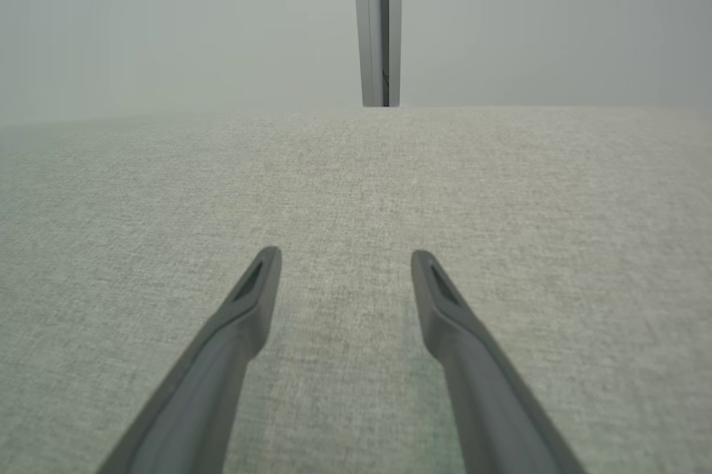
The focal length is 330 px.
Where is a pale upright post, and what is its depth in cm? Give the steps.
Location: (378, 53)
Endpoints: (359, 53), (400, 53)
Size in the image = 400 - 359 = 41 px
Real size ≈ 6.4 cm
Depth = focal length · real size / size in the image = 330 · 6.4 / 41 = 51.5 cm
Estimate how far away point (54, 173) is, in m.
0.230
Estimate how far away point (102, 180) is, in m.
0.211
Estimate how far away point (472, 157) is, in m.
0.192
